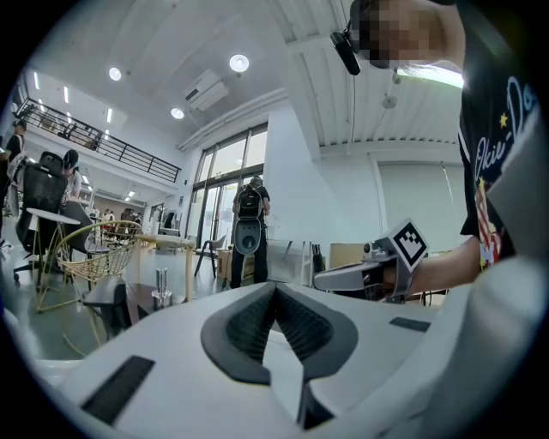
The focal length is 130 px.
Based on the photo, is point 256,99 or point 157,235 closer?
point 157,235

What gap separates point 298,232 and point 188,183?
472.1 cm

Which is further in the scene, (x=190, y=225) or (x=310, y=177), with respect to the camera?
(x=190, y=225)

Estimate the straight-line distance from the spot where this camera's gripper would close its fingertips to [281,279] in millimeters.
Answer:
2387

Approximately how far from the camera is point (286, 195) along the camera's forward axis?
2.60 metres

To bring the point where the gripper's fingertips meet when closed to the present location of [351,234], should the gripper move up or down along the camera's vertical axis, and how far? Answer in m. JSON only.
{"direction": "down", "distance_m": 0.261}

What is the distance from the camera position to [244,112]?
3529 mm

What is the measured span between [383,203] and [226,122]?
17.056 feet

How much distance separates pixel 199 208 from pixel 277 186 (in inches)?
128.84

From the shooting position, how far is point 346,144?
2.15 m

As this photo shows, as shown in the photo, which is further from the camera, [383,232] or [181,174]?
[181,174]

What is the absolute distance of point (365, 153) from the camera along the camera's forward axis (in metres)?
2.08

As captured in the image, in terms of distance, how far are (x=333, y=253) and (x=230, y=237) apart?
2651 millimetres

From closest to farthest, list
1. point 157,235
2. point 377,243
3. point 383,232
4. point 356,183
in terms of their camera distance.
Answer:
1. point 377,243
2. point 157,235
3. point 383,232
4. point 356,183

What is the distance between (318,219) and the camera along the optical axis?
2.26 m

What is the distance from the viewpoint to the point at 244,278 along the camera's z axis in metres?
2.07

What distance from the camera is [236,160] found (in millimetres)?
3987

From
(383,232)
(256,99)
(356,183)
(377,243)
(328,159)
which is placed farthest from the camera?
(256,99)

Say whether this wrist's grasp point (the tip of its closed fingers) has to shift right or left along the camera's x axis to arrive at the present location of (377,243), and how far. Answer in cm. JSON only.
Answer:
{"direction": "right", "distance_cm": 17.5}

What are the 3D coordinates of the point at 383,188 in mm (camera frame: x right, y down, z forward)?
(2027, -517, 1943)

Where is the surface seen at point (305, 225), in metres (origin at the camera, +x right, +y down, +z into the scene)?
(0.595, 0.166, 2.328)

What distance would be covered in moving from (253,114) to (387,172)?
162.35 inches

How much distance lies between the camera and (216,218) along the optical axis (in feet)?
12.52

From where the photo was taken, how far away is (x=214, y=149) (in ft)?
15.42

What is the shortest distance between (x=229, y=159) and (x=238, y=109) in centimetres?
174.5

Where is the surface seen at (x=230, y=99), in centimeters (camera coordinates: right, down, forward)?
(-146.6, -399.7, 337.6)

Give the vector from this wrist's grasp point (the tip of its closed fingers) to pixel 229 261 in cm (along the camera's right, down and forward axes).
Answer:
(-73.6, 70.9, 190.0)
